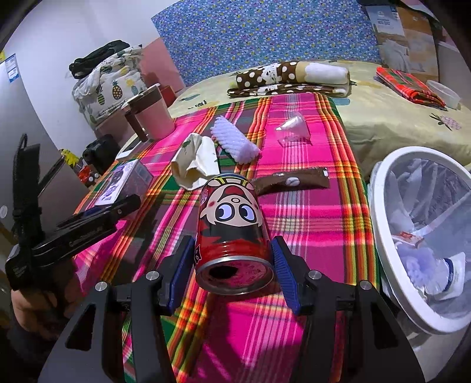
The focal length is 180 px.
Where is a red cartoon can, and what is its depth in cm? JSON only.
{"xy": [232, 250], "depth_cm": 9.0}
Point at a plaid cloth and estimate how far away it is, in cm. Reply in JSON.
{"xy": [218, 338], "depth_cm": 10.3}
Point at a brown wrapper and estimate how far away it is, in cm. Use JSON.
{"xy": [314, 177], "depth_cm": 17.0}
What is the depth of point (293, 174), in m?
0.173
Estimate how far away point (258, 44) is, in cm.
94.2
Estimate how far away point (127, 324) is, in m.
0.125
